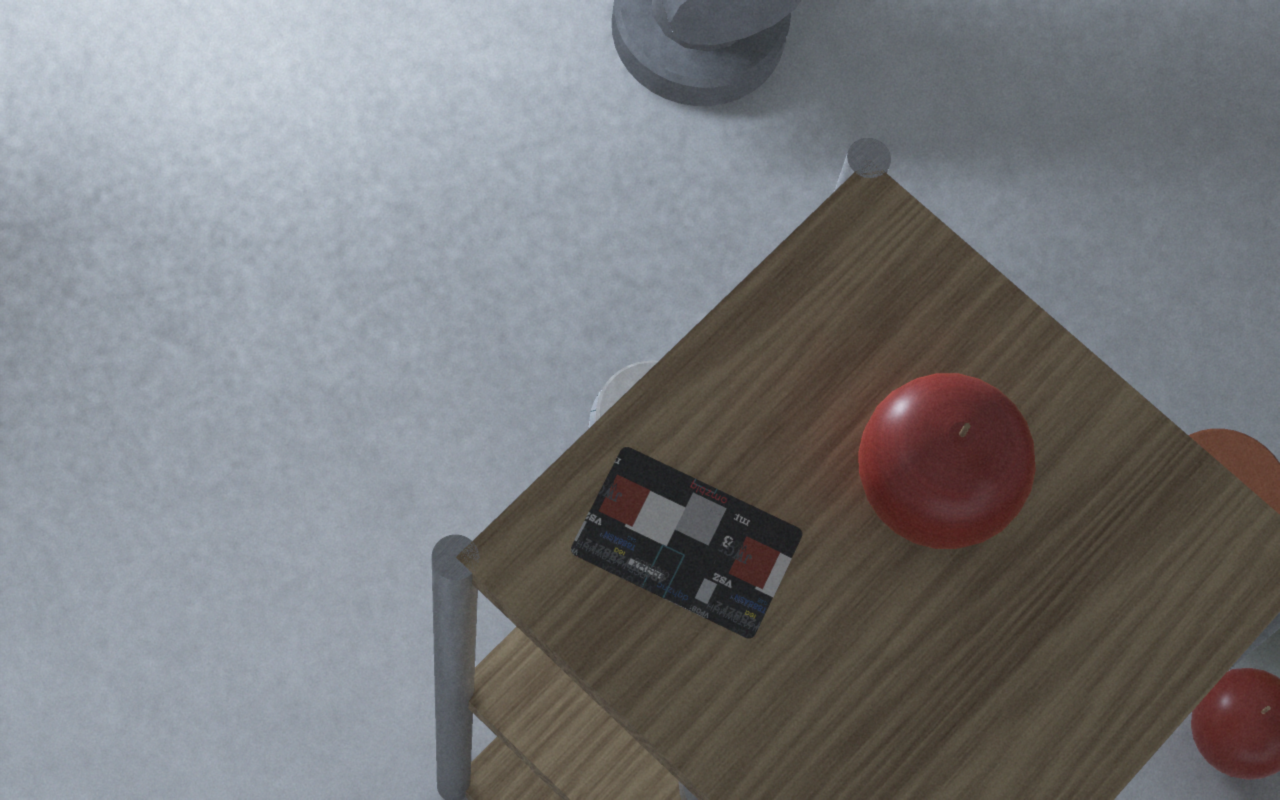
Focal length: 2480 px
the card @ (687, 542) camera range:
1054 mm
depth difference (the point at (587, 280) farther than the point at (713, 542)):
560 mm
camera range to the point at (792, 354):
1088 mm
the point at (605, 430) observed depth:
1069 mm
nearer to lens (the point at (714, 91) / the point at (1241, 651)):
The point at (1241, 651)
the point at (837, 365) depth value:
1087 mm
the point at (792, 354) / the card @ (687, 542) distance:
99 mm
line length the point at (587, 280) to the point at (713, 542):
580 mm
